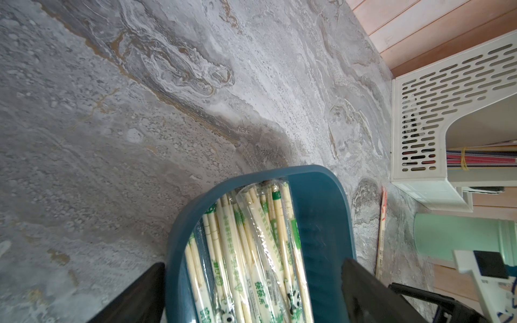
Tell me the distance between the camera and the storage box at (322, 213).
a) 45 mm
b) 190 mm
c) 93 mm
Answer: b
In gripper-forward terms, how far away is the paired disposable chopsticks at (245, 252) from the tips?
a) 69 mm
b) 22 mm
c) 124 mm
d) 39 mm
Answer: d
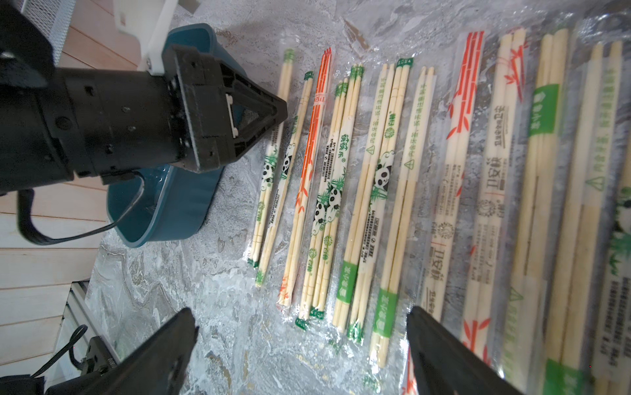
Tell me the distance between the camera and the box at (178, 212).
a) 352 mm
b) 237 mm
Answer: b
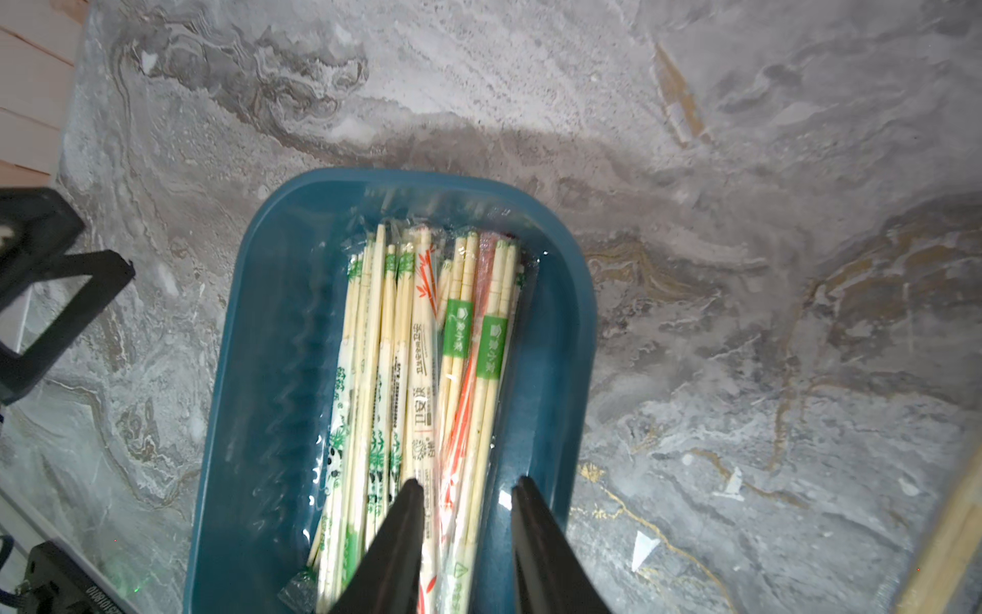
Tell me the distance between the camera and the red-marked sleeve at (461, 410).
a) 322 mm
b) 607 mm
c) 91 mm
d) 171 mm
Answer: d
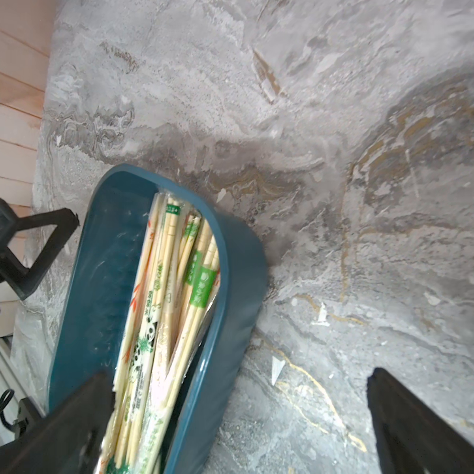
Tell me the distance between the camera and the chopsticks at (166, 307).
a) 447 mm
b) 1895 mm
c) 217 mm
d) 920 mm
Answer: c
